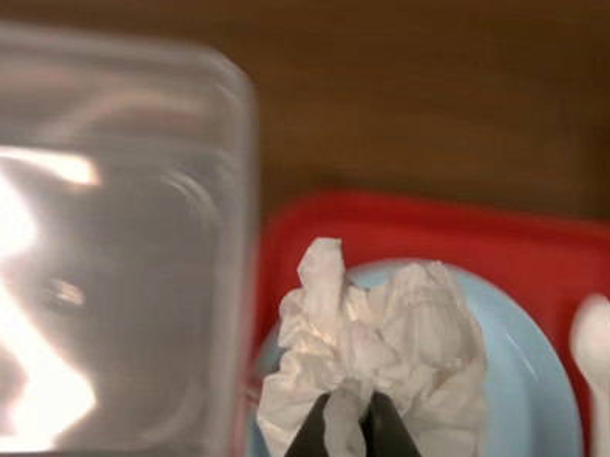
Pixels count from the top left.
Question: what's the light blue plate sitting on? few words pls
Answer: on the red tray

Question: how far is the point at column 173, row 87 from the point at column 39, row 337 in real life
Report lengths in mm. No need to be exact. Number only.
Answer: 160

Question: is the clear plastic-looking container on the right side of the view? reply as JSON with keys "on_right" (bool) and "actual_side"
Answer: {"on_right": false, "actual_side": "left"}

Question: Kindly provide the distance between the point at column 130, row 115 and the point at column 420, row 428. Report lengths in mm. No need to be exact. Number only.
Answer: 258

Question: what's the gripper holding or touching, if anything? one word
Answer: tissue

